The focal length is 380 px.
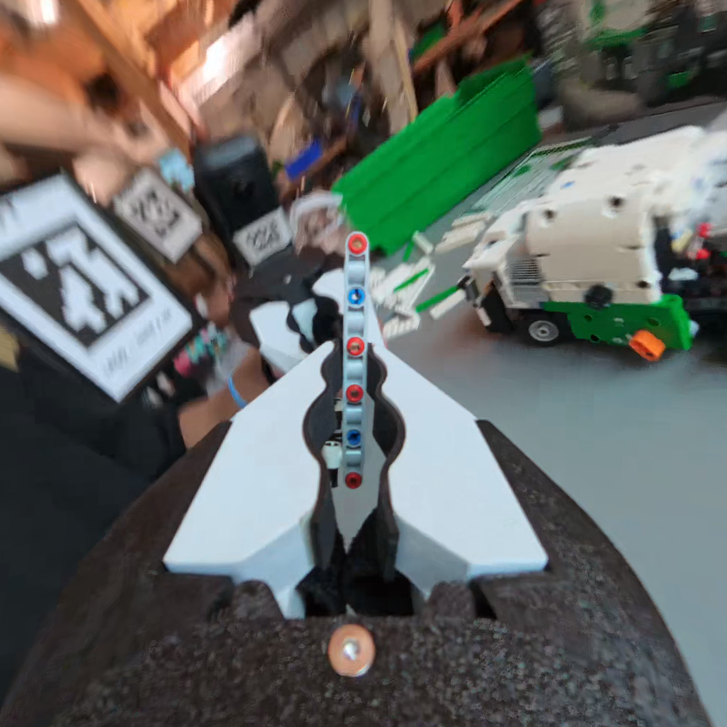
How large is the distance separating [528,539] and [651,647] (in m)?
0.020

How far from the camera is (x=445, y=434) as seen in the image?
0.090 m

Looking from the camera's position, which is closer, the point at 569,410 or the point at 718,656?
the point at 718,656

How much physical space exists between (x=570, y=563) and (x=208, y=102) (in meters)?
5.744

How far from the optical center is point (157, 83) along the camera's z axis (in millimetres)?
3478

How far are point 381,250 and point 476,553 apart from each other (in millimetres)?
610

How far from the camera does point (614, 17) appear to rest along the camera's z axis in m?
0.400

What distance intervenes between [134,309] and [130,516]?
639mm

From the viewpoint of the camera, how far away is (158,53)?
4.368 metres

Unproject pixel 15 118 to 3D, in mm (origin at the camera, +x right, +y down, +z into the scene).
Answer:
(-3071, -2135, 3476)

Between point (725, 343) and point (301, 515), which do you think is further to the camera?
point (725, 343)

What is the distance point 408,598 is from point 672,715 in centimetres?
15.3

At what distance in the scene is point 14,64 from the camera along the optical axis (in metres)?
3.571

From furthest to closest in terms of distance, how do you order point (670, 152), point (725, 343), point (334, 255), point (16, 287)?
point (16, 287) → point (334, 255) → point (725, 343) → point (670, 152)

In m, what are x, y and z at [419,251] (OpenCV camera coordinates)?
(0.076, -0.151, 0.538)

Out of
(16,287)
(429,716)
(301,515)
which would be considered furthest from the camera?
(16,287)

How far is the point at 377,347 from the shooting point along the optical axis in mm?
127

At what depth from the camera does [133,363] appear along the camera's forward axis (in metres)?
0.584

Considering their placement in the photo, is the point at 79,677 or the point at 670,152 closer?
the point at 79,677

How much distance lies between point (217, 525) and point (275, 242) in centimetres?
26.2

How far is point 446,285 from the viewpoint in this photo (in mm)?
422

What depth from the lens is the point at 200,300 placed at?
167.5 centimetres

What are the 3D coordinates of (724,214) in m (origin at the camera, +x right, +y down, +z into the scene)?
(0.234, -0.095, 0.258)
